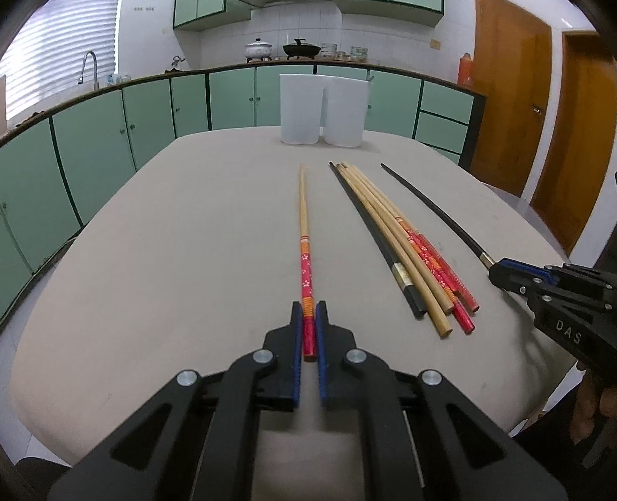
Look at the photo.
Pixel (203, 54) is at a depth of 185.0 centimeters.
Pixel (301, 300) has a depth from the camera of 13.6 centimeters.
Comparing pixel (203, 155) with pixel (110, 347), the nearer to the camera is pixel (110, 347).
